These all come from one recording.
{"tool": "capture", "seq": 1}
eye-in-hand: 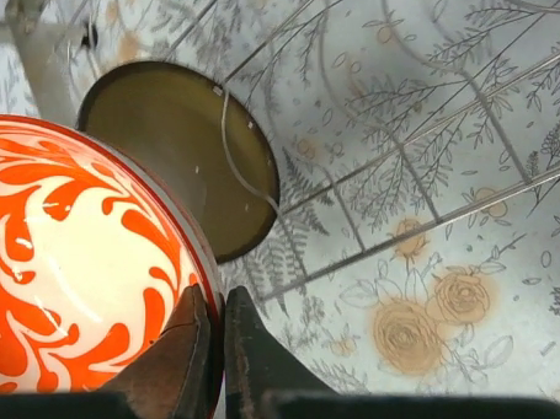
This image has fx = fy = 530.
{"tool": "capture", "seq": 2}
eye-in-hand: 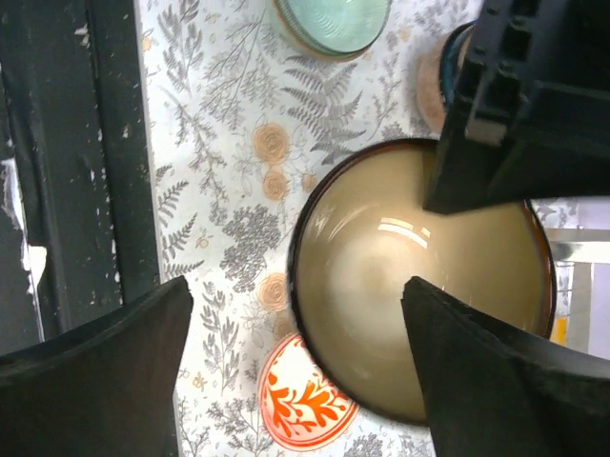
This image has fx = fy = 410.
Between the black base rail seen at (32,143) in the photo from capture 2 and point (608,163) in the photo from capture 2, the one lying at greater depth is the black base rail seen at (32,143) in the photo from capture 2.
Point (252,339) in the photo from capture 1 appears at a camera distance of 9.9 centimeters.
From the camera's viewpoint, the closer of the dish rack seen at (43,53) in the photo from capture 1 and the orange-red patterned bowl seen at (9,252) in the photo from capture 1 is the orange-red patterned bowl.
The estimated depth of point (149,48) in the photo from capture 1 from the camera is 40.8 centimeters.
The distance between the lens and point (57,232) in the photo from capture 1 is 17.3 centimeters.
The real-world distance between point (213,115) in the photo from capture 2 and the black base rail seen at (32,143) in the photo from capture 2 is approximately 14.5 centimeters.
